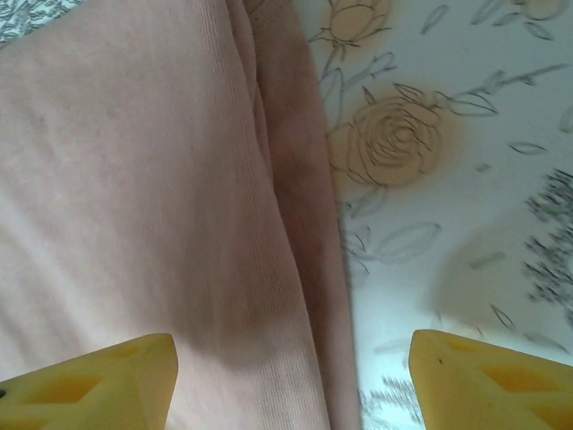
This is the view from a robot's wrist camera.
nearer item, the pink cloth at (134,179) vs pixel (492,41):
Pixel (492,41)
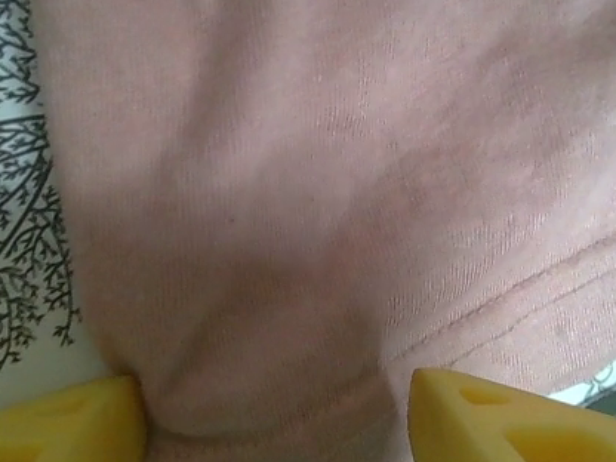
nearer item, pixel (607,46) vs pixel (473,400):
Pixel (473,400)
